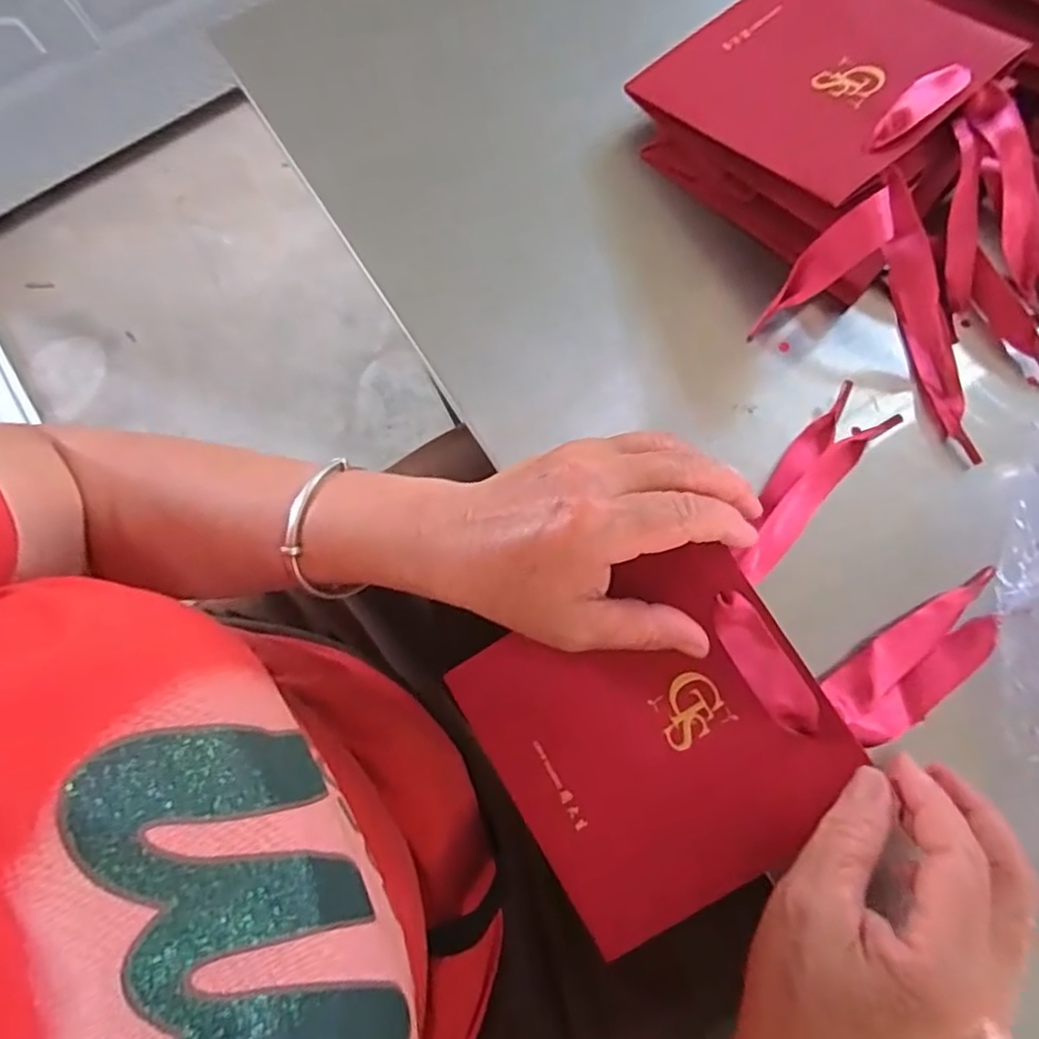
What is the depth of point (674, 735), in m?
0.28
